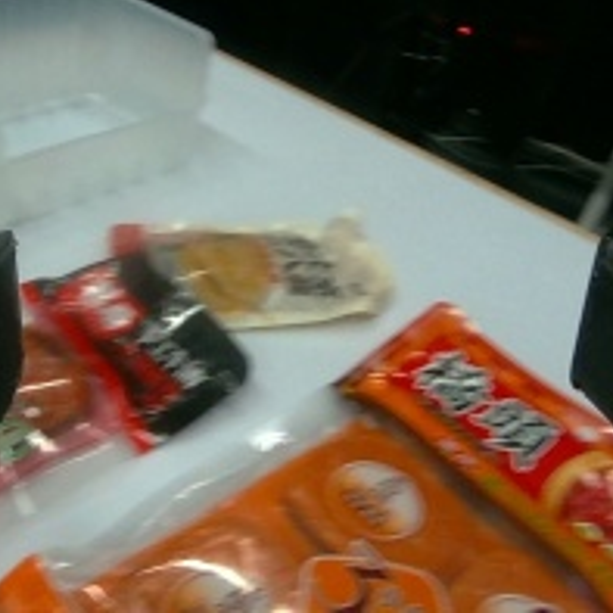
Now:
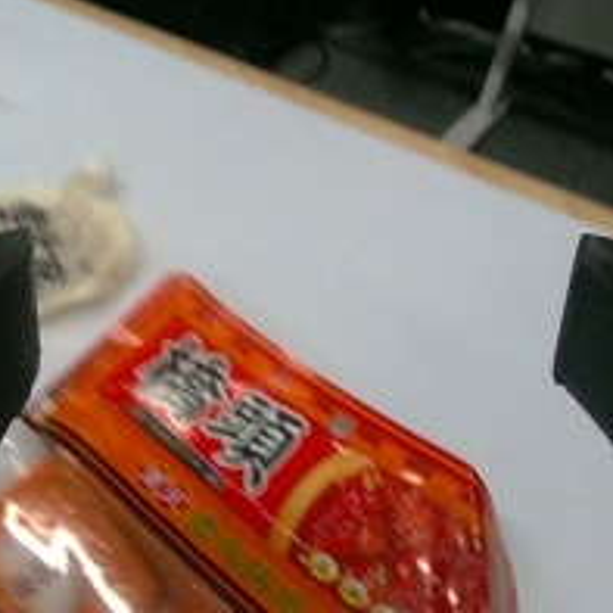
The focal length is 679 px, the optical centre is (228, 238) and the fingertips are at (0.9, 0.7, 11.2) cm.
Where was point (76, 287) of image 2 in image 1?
[354, 302]
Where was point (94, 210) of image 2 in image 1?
[353, 247]
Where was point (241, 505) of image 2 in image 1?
[513, 476]
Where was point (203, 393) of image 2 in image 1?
[471, 394]
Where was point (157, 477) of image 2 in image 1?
[451, 445]
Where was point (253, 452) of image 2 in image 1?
[516, 442]
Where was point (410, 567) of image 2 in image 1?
out of view
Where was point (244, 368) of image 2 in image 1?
[502, 381]
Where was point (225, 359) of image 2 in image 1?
[487, 371]
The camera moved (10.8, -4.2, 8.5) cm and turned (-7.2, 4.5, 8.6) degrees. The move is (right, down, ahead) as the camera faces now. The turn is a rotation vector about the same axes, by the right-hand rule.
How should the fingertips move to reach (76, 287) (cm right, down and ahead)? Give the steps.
Match in image 1: (354, 302)
Lens distortion: small
Without the rotation = (354, 302) rotated by (7.2, -4.5, -8.6) degrees = (301, 201)
Disparity in x = 301 - 76 = 225 px
Pixels from centre = 301 - 228 = 73 px
Depth = (focal length * move right - pixels from centre * move ahead) / disparity = (679 * 10.8 - 73 * 8.5) / 225 = (7333.2 - 620.5) / 225 = 6712.7 / 225 = 29.8 cm
Right of the camera = (x - centre x) * depth / focal length = (76 - 228) * 29.8 / 679 = -6.7 cm
Down from the camera = (y - centre y) * depth / focal length = (287 - 238) * 29.8 / 679 = 2.2 cm
Offset = (right, down, depth) - fingertips = (-6.7, 2.2, 29.8) - (0.9, 0.7, 11.2) = (-7.6, 1.5, 18.6) cm
Would closing now pinch that exact spot? no
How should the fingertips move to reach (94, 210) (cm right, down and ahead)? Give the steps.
Match in image 1: (353, 247)
Lens distortion: small
Without the rotation = (353, 247) rotated by (7.2, -4.5, -8.6) degrees = (293, 147)
Disparity in x = 293 - 94 = 199 px
Pixels from centre = 293 - 228 = 65 px
Depth = (focal length * move right - pixels from centre * move ahead) / disparity = (679 * 10.8 - 65 * 8.5) / 199 = (7333.2 - 552.5) / 199 = 6780.7 / 199 = 34.1 cm
Right of the camera = (x - centre x) * depth / focal length = (94 - 228) * 34.1 / 679 = -6.7 cm
Down from the camera = (y - centre y) * depth / focal length = (210 - 238) * 34.1 / 679 = -1.4 cm
Offset = (right, down, depth) - fingertips = (-6.7, -1.4, 34.1) - (0.9, 0.7, 11.2) = (-7.6, -2.1, 22.9) cm
Would closing now pinch that exact spot? no
